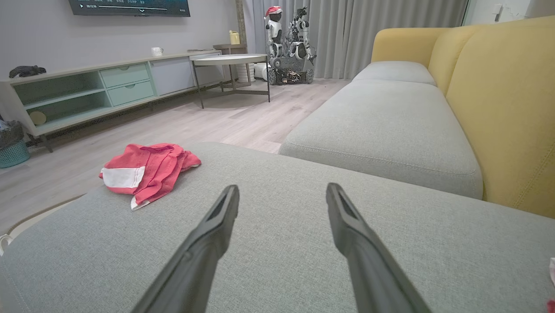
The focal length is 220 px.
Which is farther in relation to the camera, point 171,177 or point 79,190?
point 79,190

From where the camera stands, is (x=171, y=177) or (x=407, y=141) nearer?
(x=171, y=177)

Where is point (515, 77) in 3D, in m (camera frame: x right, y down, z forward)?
(0.602, -0.201, 0.529)

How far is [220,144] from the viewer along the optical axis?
652 millimetres

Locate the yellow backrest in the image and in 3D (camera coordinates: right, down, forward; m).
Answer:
[505, 107], at (0.587, -0.127, 0.539)

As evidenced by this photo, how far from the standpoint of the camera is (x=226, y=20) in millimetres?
3232

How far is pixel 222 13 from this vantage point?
3139mm

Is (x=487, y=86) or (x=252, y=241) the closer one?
(x=252, y=241)

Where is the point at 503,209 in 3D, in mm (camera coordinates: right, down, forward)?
(377, 87, 338)

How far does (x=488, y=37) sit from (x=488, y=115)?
0.45 m

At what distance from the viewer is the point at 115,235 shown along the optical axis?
12.74 inches

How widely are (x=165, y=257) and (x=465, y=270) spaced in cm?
37.1

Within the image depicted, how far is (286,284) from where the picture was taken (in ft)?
0.77

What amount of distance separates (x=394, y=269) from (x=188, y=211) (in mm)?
351

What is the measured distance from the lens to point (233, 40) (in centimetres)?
306.4

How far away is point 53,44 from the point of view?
5.522 ft

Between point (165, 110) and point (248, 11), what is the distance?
2396mm

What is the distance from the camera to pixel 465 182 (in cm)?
50.6
